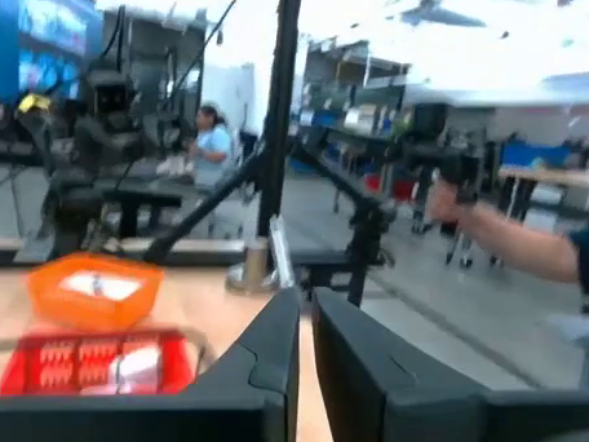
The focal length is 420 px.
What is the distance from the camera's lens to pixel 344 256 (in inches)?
37.09

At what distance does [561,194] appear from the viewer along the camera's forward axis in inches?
146.65

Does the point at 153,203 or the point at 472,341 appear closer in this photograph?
the point at 153,203

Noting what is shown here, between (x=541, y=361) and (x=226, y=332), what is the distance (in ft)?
8.533

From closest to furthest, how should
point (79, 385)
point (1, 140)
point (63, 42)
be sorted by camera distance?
point (79, 385) < point (1, 140) < point (63, 42)

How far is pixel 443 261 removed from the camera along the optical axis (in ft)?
14.442

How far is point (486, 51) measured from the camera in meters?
4.609

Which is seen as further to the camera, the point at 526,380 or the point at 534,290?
the point at 534,290

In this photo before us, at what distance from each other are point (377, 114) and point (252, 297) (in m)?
4.630

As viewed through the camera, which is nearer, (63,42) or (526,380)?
(63,42)

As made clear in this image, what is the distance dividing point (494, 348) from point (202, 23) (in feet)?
13.119

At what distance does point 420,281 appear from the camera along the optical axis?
3.698m

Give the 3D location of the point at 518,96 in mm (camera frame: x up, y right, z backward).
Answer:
(1325, 2372, -4634)

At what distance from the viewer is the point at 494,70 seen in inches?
182.63

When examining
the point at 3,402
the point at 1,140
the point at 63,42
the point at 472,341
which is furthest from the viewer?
the point at 472,341

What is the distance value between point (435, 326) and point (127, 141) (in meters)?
2.673

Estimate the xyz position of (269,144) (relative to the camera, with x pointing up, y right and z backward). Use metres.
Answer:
(0.144, -0.049, -0.788)

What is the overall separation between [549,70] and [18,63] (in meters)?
4.868

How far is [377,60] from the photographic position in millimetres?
4863

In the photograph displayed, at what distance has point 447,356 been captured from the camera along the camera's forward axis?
243.8 cm

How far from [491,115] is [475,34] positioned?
87.8 cm

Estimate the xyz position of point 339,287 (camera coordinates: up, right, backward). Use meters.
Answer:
(-0.143, 0.093, -0.905)

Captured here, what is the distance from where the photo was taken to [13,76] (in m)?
1.194
